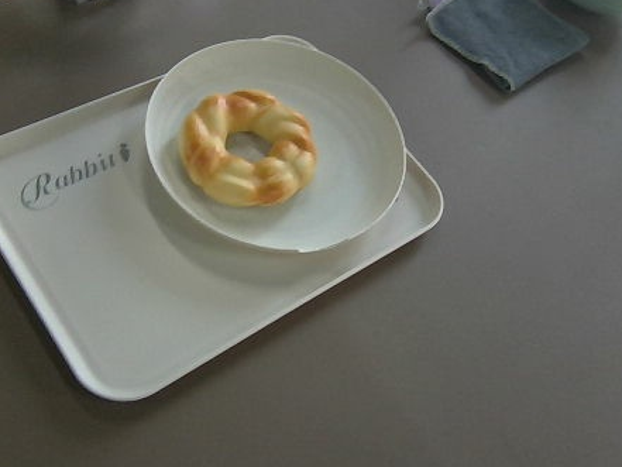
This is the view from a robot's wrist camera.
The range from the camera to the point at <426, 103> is 23.7 inches.
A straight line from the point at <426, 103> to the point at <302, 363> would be 11.1 inches long.
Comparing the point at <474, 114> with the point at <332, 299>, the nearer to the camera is the point at <332, 299>.
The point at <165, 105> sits 20.0 inches from the camera.
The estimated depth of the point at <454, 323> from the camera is 18.9 inches.
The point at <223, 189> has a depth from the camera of 18.4 inches.
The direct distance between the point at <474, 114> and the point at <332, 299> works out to 9.7 inches.
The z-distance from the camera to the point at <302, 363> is 17.6 inches.
